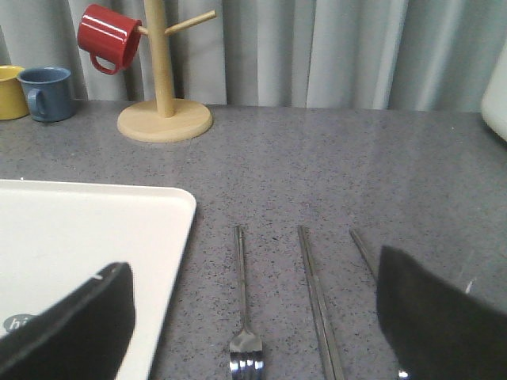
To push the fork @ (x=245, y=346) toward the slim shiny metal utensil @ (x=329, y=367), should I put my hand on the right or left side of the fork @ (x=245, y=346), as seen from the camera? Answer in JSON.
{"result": "left"}

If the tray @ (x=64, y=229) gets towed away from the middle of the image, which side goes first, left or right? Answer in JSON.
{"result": "left"}

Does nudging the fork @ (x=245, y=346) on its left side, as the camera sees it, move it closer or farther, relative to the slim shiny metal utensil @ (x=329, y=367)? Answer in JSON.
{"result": "closer"}

